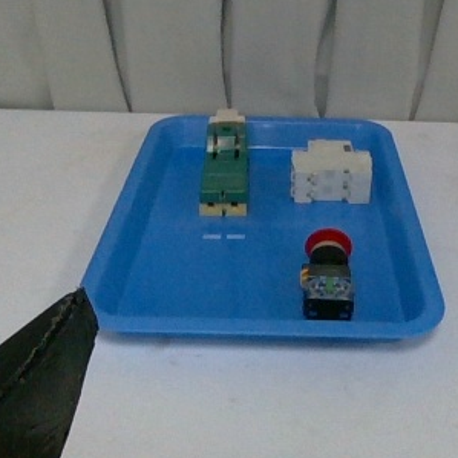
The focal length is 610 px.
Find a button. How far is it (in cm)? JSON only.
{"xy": [325, 271], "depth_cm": 45.5}
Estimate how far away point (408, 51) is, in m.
0.691
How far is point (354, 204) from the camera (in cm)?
59.1
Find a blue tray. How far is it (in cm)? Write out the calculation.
Position in the image: (172, 274)
Edges: (109, 223), (421, 230)
Span in pixels = sqrt((421 - 109)^2 + (230 - 223)^2) = 312 px
Real span: about 26.0 cm
Distance from the camera = focal length * real span / span in pixels = 610 * 26.0 / 312 = 50.8 cm
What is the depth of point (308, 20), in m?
0.670
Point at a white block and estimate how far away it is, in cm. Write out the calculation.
Position in the image: (331, 172)
Edges: (291, 171), (371, 171)
Span in pixels = 371 - 291 = 80 px
Real span: about 7.5 cm
Distance from the camera = focal length * real span / span in pixels = 610 * 7.5 / 80 = 57.2 cm
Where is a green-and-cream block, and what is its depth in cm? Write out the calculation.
Position in the image: (225, 169)
Edges: (203, 160), (249, 166)
Span in pixels = sqrt((249 - 203)^2 + (166 - 160)^2) = 46 px
Real span: about 4.5 cm
Distance from the camera = focal length * real span / span in pixels = 610 * 4.5 / 46 = 59.7 cm
